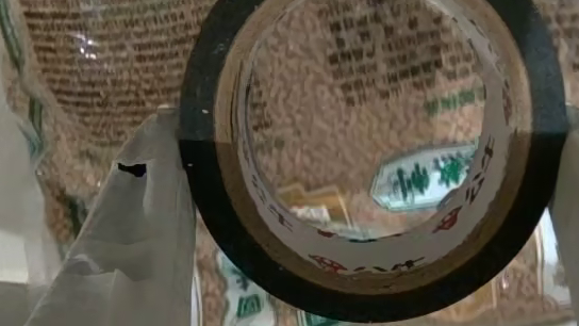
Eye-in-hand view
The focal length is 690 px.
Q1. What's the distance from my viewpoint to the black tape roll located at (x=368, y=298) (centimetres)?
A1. 15.2 centimetres

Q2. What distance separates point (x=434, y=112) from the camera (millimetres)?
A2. 192 millimetres

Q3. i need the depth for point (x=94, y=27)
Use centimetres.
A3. 19.7 centimetres

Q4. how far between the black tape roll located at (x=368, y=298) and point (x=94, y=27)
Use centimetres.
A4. 10.9 centimetres

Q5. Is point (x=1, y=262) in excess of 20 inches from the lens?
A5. No

